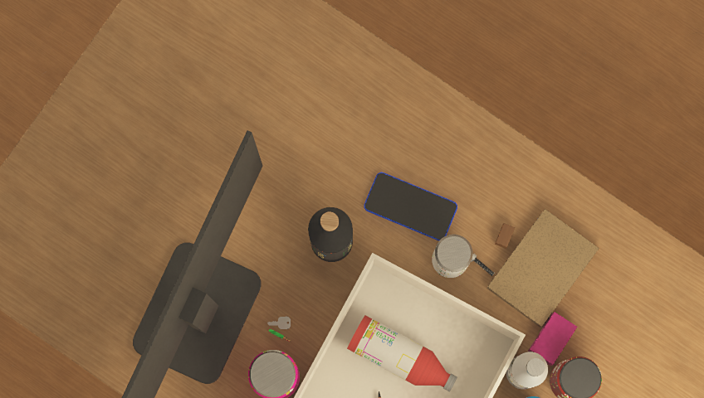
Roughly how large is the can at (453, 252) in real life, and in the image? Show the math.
Actual size ~ 8.1 cm
Endpoints: (442, 275), (462, 236)
Size in pixels = sqrt((462 - 442)**2 + (275 - 236)**2) = 44 px
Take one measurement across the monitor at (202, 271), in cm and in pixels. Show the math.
Actual size ~ 16.9 cm
Endpoints: (171, 257), (256, 297)
Size in pixels = sqrt((256 - 171)**2 + (297 - 257)**2) = 94 px
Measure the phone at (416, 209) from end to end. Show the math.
Actual size ~ 15.7 cm
Endpoints: (370, 190), (451, 223)
Size in pixels = sqrt((451 - 370)**2 + (223 - 190)**2) = 87 px
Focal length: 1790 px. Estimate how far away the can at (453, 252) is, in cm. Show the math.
Distance = focal length * actual size / size in pixels = 1790 * 8.1 / 44 = 329.5 cm
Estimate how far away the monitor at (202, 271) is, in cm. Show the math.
Distance = focal length * actual size / size in pixels = 1790 * 16.9 / 94 = 321.8 cm
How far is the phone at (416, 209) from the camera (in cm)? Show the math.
Distance = focal length * actual size / size in pixels = 1790 * 15.7 / 87 = 323.0 cm
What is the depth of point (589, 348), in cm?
319.8
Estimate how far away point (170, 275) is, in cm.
320.6
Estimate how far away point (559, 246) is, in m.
3.196
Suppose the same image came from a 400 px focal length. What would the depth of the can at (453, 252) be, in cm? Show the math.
Distance = focal length * actual size / size in pixels = 400 * 8.1 / 44 = 73.6 cm
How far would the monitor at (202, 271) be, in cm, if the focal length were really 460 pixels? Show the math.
Distance = focal length * actual size / size in pixels = 460 * 16.9 / 94 = 82.7 cm
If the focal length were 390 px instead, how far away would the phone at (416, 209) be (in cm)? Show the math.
Distance = focal length * actual size / size in pixels = 390 * 15.7 / 87 = 70.4 cm
